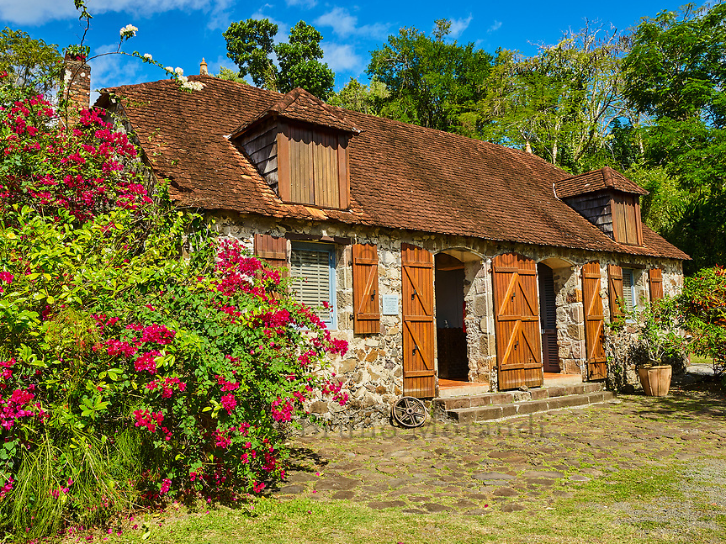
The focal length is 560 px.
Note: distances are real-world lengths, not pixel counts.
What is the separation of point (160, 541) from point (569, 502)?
352 cm

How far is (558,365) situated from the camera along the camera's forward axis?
1309 centimetres

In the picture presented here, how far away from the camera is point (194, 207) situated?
7.12m

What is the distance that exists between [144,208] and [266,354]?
2439 millimetres

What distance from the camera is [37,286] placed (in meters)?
4.24

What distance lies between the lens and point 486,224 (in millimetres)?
10557

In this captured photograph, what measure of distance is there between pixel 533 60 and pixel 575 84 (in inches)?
84.7

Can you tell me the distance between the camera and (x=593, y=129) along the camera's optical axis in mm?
24382

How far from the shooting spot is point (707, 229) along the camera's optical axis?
18102mm

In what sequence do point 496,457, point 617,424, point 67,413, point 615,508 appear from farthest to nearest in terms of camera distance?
point 617,424
point 496,457
point 615,508
point 67,413

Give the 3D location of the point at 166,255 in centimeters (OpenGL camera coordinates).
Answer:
(-207, 18, -587)

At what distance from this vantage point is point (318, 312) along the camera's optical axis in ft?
26.8

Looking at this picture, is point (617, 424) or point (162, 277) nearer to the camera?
point (162, 277)

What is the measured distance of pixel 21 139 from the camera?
19.5ft

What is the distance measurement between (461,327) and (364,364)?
164 inches

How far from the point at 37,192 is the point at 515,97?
72.2 ft

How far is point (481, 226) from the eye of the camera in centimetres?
1037

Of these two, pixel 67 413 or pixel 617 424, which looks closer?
pixel 67 413

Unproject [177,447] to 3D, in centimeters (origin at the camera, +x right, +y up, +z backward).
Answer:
(-160, -152, -484)

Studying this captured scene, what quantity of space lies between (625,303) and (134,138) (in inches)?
432

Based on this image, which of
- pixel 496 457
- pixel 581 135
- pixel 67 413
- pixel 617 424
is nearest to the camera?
pixel 67 413

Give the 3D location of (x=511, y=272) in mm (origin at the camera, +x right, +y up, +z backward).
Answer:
(2792, 1, -10676)
